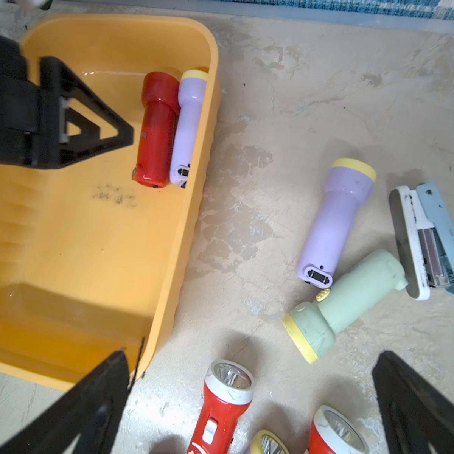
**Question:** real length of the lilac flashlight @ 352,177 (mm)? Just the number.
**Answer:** 120

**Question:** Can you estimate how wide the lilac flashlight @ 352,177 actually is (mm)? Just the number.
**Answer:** 35

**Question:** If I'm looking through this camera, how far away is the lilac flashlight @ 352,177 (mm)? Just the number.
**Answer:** 247

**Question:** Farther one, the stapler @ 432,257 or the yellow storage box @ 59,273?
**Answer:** yellow storage box

